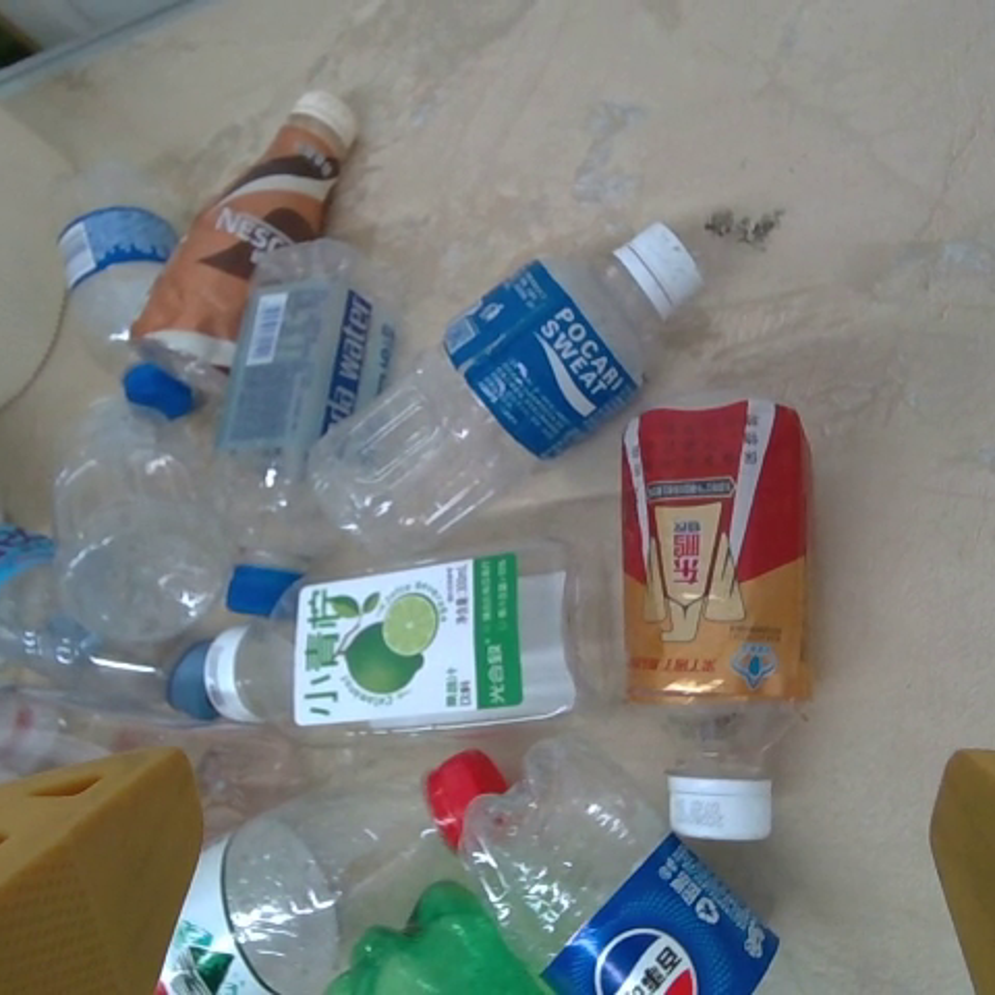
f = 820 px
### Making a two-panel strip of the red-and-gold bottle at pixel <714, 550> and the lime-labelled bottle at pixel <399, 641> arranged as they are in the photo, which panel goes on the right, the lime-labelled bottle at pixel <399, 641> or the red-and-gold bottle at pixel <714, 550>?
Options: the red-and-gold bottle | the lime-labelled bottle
the red-and-gold bottle

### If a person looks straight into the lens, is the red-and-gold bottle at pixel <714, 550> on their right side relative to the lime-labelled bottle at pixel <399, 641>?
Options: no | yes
no

